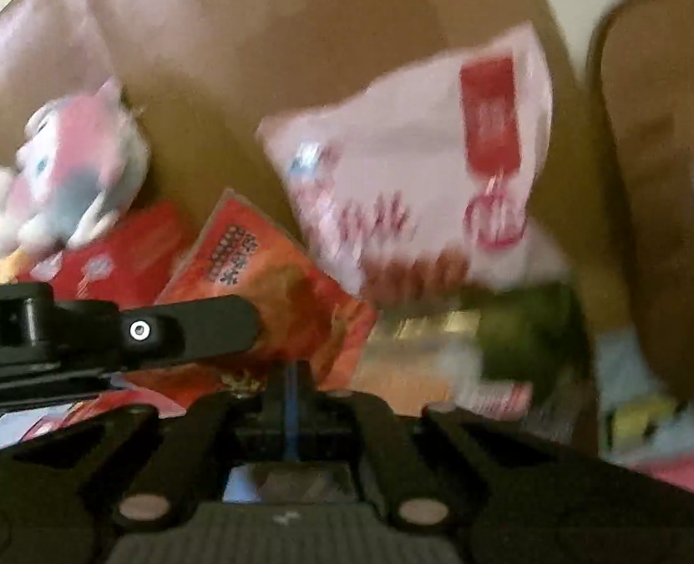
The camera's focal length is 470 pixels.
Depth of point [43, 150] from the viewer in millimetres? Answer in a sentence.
I'd estimate 372 mm.
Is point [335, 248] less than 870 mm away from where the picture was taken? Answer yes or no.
Yes.
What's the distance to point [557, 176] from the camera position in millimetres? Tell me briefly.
About 327 mm from the camera.
